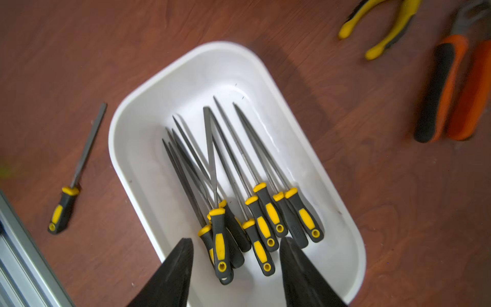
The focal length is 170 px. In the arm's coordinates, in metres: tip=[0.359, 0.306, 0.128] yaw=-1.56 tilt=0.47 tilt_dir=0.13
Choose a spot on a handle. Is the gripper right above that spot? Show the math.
Handle: pixel (437, 109)
Spot straight below the gripper: (245, 197)
Offset right in the image ≈ 0.198 m
Offset up in the image ≈ 0.093 m
Image right, in the arm's axes = (cos(yaw), sin(yaw)) = (cos(-1.56), sin(-1.56)) = (0.011, -1.000)
Image up, in the arm's axes = (-sin(yaw), cos(yaw)) = (1.000, 0.011)
Move = offset right * image right + offset up * image up = 0.198 * (0.011, -1.000) + 0.093 * (1.000, 0.011) = (0.095, -0.197) m
Target = tip + move = (0.359, 0.306) + (0.095, -0.197) = (0.454, 0.109) m
Distance to move = sqrt(0.095^2 + (-0.197)^2) = 0.219 m
Lined up (within 0.02 m)? 0.219 >= 0.02, so no
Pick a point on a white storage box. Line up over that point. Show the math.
White storage box: pixel (220, 69)
Spot straight below the gripper: (245, 197)
Offset right in the image ≈ -0.027 m
Offset up in the image ≈ 0.132 m
Image right, in the arm's axes = (cos(yaw), sin(yaw)) = (cos(-1.56), sin(-1.56)) = (0.011, -1.000)
Image up, in the arm's axes = (-sin(yaw), cos(yaw)) = (1.000, 0.011)
Move = offset right * image right + offset up * image up = -0.027 * (0.011, -1.000) + 0.132 * (1.000, 0.011) = (0.132, 0.028) m
Target = tip + move = (0.359, 0.306) + (0.132, 0.028) = (0.491, 0.334) m
Distance to move = sqrt(0.132^2 + 0.028^2) = 0.135 m
Lined up before moving (within 0.02 m)? 0.135 >= 0.02, so no
